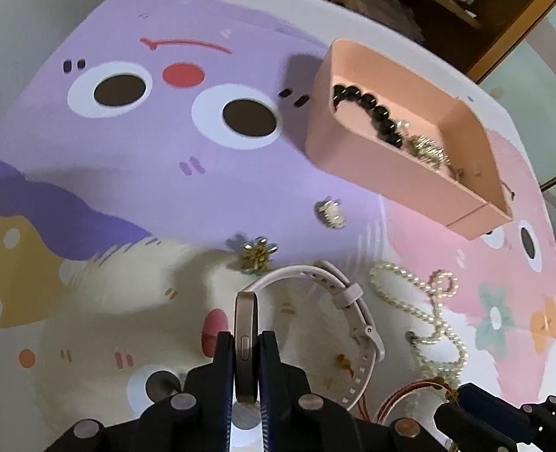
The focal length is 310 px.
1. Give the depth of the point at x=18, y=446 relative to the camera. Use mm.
~88 millimetres.
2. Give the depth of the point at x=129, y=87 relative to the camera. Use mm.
~201 millimetres.
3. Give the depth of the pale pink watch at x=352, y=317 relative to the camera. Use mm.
~140 millimetres.
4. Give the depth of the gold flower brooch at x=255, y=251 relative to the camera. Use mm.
~161 millimetres.
